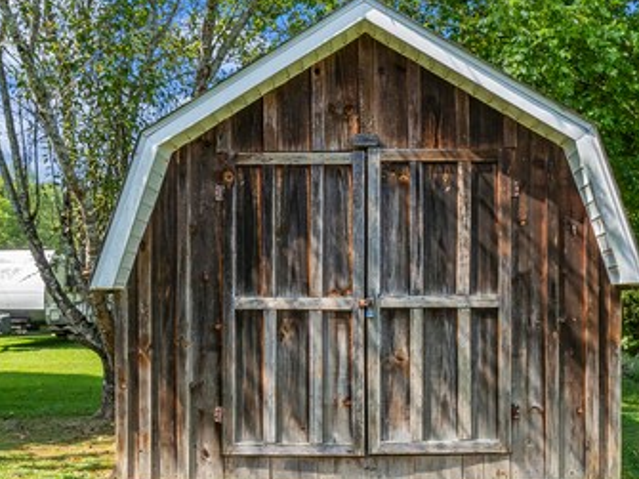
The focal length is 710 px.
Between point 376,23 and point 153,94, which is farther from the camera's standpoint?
point 153,94

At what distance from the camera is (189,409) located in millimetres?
5888

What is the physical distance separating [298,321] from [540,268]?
2.05 m

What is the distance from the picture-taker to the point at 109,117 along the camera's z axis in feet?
26.2

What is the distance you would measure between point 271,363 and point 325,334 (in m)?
0.50

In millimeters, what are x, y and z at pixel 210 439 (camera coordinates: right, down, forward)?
(-895, 1663, 5872)

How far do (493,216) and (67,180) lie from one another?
4.41m

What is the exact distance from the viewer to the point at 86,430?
8.61 m

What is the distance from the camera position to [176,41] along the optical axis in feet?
28.9

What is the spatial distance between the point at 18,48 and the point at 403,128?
4027mm

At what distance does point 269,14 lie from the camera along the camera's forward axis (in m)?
10.6

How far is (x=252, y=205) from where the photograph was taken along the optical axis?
6.00 meters

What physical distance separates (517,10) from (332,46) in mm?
5365

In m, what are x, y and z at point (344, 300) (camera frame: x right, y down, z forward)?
(0.21, 0.51, 5.88)

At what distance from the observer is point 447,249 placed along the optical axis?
19.2ft

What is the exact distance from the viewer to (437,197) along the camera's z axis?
5899mm

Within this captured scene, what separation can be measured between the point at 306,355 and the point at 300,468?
37.2 inches

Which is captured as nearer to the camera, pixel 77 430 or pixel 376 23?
pixel 376 23

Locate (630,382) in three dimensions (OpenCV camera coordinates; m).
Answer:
(6.35, 2.91, 14.02)

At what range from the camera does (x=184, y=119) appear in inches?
230

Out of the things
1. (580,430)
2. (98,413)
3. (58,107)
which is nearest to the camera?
(580,430)

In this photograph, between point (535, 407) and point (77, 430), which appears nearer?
point (535, 407)

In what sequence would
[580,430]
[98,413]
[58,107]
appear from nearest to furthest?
1. [580,430]
2. [58,107]
3. [98,413]
